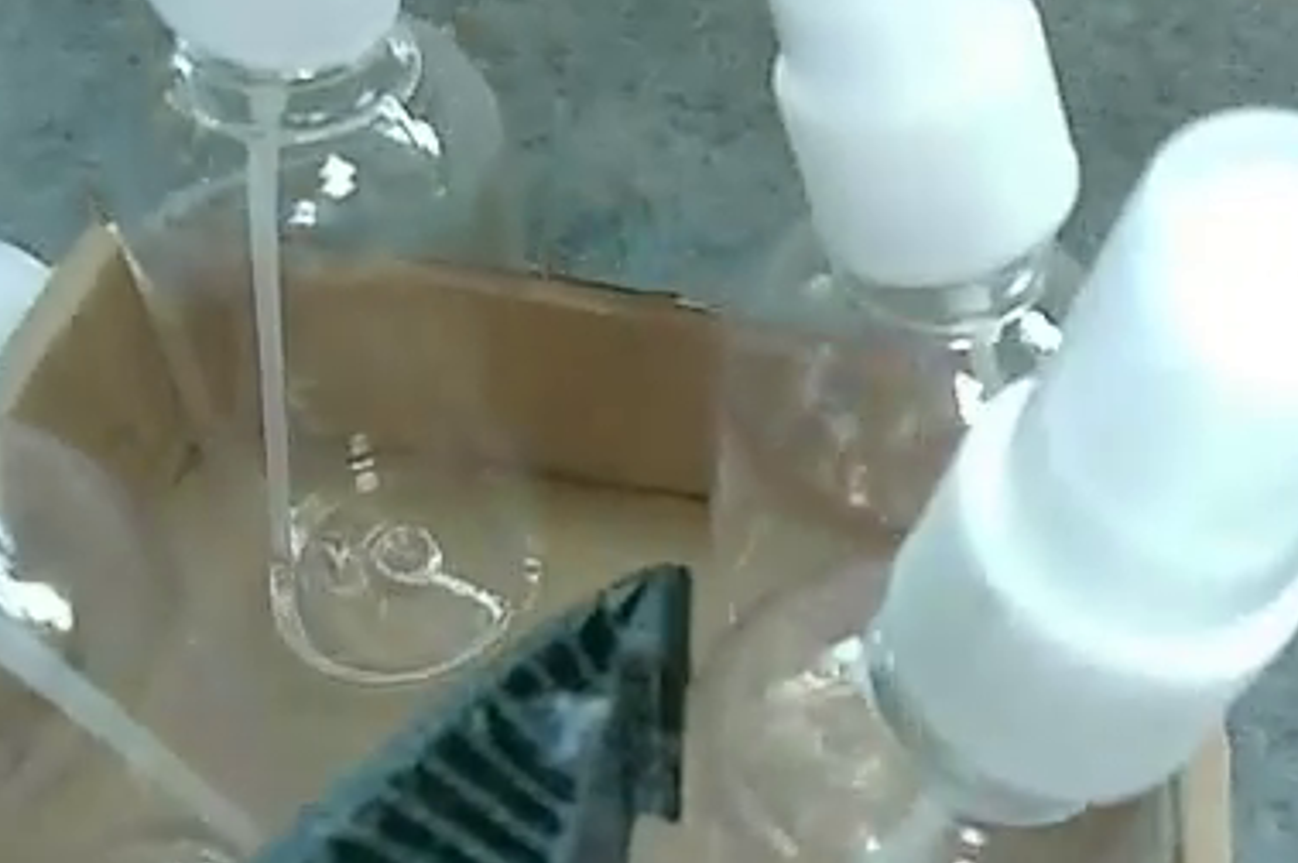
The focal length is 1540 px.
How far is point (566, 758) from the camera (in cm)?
9.7
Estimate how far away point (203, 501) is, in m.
0.226
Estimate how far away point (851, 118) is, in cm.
11.9
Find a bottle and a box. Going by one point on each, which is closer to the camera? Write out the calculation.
Bottle: at (337, 152), depth ≈ 15.0 cm
Box: at (594, 374), depth ≈ 21.8 cm
Depths: 15.0 < 21.8
Closer: bottle
